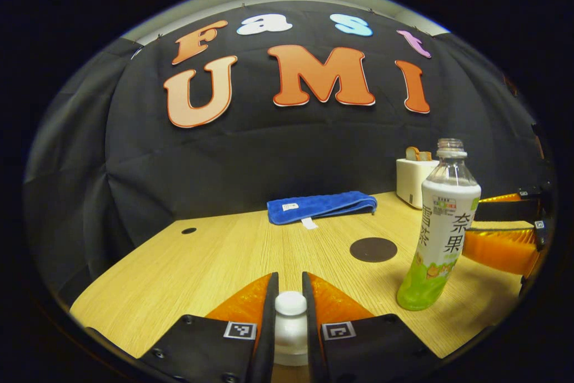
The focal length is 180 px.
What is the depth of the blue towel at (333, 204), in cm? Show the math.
True size ≈ 36.0 cm
Edges: (268, 213), (375, 199)
Size in the image = √((375 − 268)² + (213 − 199)²) = 108 px
Distance = focal length × true size ÷ size in the image = 180 × 36.0 ÷ 108 = 60.0 cm
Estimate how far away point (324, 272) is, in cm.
28.2
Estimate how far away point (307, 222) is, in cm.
53.2
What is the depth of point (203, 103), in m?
0.52
